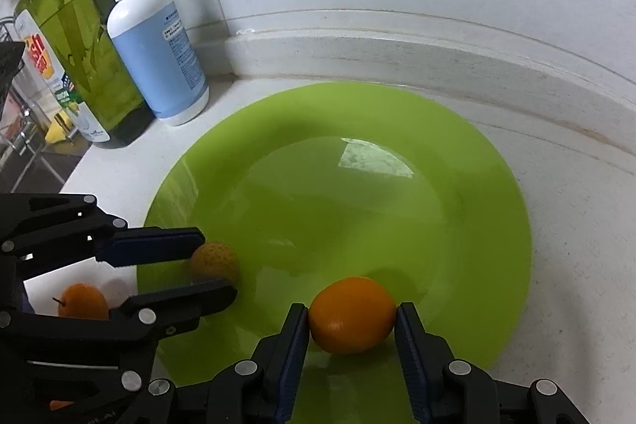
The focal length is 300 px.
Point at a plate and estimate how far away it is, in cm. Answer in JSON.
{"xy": [348, 212], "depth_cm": 16.5}
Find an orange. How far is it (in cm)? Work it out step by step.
Location: (352, 314)
Opposite edges: (312, 335), (391, 296)
Apparent size = √((391 - 312)² + (335 - 296)²) = 88 px
Physical size ≈ 3.5 cm
Depth = focal length · physical size / apparent size = 300 · 3.5 / 88 = 11.9 cm
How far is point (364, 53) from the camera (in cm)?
21.1
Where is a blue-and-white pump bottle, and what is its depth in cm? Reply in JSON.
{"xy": [156, 52], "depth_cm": 16.5}
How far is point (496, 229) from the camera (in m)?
0.14
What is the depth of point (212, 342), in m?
0.13
